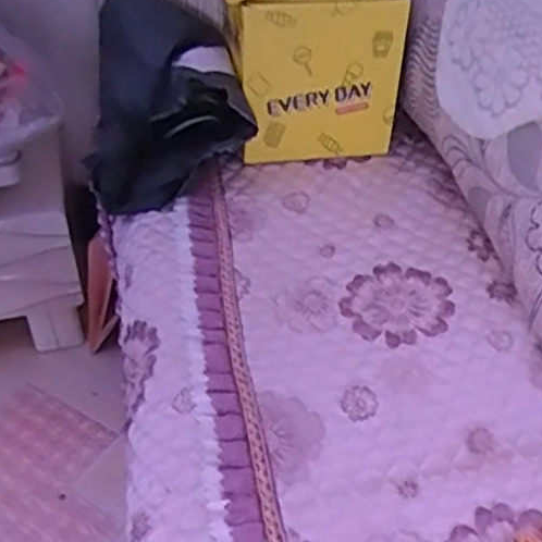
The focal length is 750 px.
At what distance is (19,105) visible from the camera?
3.135 ft

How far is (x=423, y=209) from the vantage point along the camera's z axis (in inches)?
37.48

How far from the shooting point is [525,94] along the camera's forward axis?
755mm

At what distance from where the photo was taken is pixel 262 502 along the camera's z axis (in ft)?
2.141

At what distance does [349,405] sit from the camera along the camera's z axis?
2.370 ft

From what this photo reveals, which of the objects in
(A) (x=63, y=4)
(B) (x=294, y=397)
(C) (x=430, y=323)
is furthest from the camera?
(A) (x=63, y=4)

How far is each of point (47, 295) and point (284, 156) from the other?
496mm

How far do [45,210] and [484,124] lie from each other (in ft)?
2.068

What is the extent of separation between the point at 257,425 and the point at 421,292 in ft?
0.848

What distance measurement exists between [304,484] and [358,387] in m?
0.119

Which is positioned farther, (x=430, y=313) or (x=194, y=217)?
(x=194, y=217)

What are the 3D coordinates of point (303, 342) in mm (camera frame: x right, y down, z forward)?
(34, 75, 788)

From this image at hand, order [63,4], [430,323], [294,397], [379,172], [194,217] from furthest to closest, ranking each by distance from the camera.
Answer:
[63,4]
[379,172]
[194,217]
[430,323]
[294,397]

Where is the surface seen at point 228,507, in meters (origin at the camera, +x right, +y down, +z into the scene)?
(-0.037, 0.206, 0.647)

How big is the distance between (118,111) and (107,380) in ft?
1.738

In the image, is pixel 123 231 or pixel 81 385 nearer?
pixel 123 231

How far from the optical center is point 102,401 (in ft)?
4.146

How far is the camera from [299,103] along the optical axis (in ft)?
3.132

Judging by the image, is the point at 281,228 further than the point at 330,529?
Yes

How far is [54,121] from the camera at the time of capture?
1.002 meters

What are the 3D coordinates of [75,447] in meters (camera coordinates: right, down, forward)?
(-0.315, 0.285, 1.206)

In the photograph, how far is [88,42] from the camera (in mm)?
1238

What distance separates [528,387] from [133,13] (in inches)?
25.50
